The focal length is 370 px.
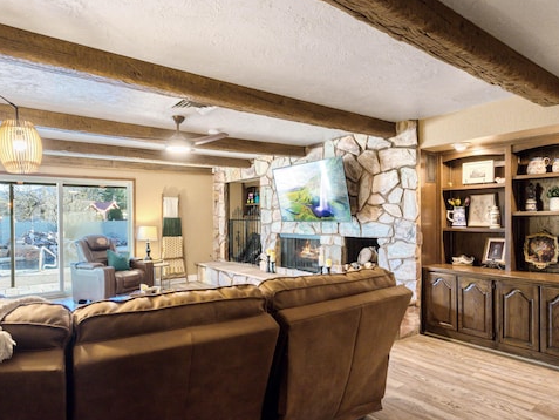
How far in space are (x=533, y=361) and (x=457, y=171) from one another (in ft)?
7.07

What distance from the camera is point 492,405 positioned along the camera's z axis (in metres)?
2.67

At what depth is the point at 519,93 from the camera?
2.82 m

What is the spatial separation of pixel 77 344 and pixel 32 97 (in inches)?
116

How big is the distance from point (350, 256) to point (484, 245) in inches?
63.2

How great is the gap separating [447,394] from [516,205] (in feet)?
7.11

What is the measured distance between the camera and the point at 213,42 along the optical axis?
2.34 metres

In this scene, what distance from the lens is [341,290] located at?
2.14 metres

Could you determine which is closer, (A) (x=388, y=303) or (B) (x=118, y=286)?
(A) (x=388, y=303)

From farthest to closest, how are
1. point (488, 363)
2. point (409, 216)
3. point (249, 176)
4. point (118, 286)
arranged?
point (249, 176) → point (118, 286) → point (409, 216) → point (488, 363)

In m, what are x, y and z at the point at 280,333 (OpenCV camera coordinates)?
(0.00, 0.61, 1.83)

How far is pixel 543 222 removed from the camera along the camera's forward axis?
3930 mm

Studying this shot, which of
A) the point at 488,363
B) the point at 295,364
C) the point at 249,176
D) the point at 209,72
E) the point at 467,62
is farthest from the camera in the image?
the point at 249,176

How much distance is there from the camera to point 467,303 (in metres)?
3.90

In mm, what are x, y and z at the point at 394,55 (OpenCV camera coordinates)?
(765, -1026, 2532)

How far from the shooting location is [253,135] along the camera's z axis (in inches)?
198

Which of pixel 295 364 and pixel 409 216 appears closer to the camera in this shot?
pixel 295 364

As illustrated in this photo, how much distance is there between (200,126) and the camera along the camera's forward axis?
14.8ft

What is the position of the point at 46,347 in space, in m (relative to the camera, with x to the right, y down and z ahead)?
(-0.83, 0.49, 1.31)

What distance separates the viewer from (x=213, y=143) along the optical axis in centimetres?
495

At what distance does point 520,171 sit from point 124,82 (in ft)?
12.8

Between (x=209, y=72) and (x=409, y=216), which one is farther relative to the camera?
(x=409, y=216)

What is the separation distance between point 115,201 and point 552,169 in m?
6.76
